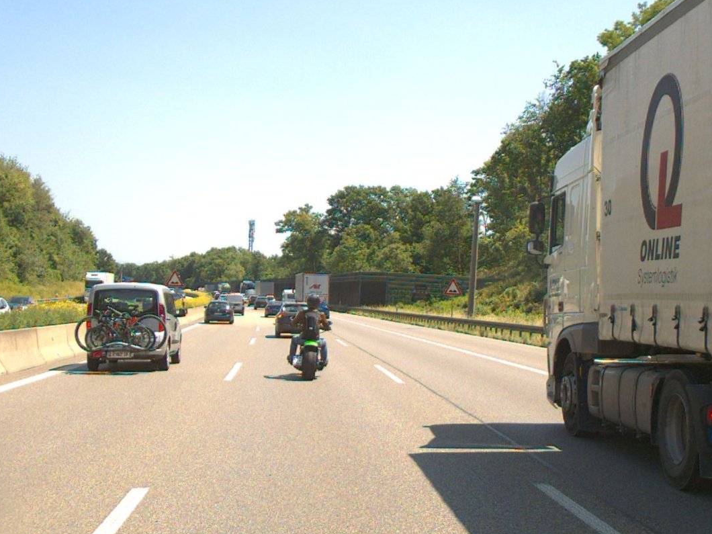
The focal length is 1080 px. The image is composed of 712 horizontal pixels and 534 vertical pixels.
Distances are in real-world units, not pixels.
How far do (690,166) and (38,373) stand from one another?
16406 millimetres

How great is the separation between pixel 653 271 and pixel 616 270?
1.42 metres

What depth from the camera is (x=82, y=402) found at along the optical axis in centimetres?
1624

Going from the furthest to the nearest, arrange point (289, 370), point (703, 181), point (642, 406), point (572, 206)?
point (289, 370) → point (572, 206) → point (642, 406) → point (703, 181)

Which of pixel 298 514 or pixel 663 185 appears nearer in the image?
pixel 298 514

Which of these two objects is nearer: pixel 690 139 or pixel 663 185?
pixel 690 139

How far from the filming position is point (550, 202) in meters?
13.5

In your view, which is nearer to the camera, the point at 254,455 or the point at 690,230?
the point at 690,230

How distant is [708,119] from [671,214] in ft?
3.64

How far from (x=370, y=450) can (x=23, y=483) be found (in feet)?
12.4

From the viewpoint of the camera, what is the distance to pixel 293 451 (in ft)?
36.9

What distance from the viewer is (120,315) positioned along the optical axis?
72.4ft

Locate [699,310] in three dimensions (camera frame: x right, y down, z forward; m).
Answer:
(2.80, 0.34, 8.92)

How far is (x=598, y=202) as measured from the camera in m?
12.1

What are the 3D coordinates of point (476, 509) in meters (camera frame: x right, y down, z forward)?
(0.90, 1.72, 8.06)

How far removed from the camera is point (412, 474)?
974 centimetres

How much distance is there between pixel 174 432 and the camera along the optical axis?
12648 mm

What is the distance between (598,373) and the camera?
1192 centimetres

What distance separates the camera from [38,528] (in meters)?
7.14

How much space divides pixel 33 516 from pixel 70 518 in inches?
10.8

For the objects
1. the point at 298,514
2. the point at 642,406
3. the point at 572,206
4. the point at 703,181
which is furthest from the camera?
the point at 572,206

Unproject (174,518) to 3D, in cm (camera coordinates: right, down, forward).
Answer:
(-128, 168, 753)

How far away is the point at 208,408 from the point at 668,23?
331 inches
